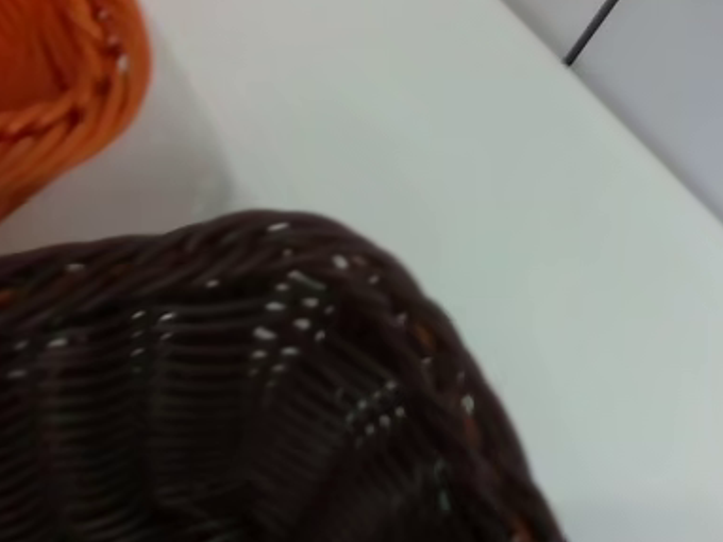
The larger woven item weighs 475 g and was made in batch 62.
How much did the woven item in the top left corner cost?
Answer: Can't tell from the photo.
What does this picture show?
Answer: A blurry close-up shows part of a dark brown woven basket and the edge of an orange woven item on a white surface.
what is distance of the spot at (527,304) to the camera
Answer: From where the picture was taken, the spot at (527,304) is about 368 millimeters away.
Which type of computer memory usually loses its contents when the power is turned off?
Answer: RAM
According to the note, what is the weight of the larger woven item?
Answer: The larger woven item weighs 475 g.
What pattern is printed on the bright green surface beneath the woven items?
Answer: The surface is white and plain, not green.
